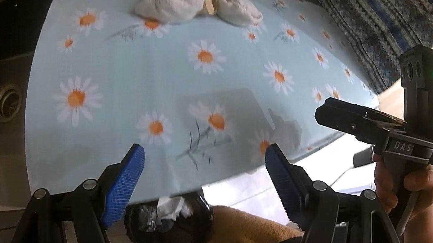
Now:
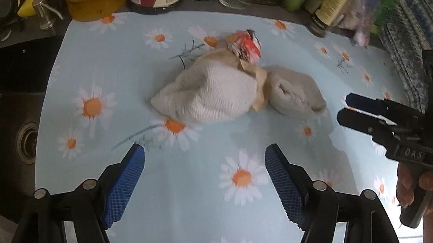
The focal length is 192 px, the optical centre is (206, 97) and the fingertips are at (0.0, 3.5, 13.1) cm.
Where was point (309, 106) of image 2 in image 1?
[247, 11]
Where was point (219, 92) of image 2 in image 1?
out of view
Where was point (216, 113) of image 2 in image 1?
[182, 1]
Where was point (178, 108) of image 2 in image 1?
[157, 1]
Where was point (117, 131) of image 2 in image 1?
[107, 30]
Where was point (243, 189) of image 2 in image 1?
[207, 64]
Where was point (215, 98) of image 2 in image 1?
out of view
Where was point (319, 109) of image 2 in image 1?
[256, 17]
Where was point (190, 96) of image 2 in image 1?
out of view
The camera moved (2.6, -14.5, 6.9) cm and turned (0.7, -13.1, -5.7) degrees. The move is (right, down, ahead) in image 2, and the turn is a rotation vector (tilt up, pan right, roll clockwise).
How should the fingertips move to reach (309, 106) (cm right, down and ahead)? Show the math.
Match in image 1: (247, 11)
Lens distortion: too large to triangulate
Depth by eye ≈ 20.4 cm
Right of the camera ≈ 12.2 cm
Down from the camera ≈ 1.1 cm
Offset = (right, down, depth) - fingertips = (12.2, 1.1, 20.4) - (0.0, 3.5, 13.1) = (12.2, -2.4, 7.3) cm
Between the fingers? no
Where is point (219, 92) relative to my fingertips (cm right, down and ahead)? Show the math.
Match in image 1: out of view, so can't triangulate
Depth by eye ≈ 15.8 cm
Right of the camera = (x - centre x) × depth / focal length = (219 - 206) × 15.8 / 192 = 1.1 cm
Down from the camera = (y - centre y) × depth / focal length = (92 - 97) × 15.8 / 192 = -0.4 cm
Offset = (right, down, depth) - fingertips = (1.1, -0.4, 15.8) - (0.0, 3.5, 13.1) = (1.1, -3.9, 2.7) cm
Between the fingers? no
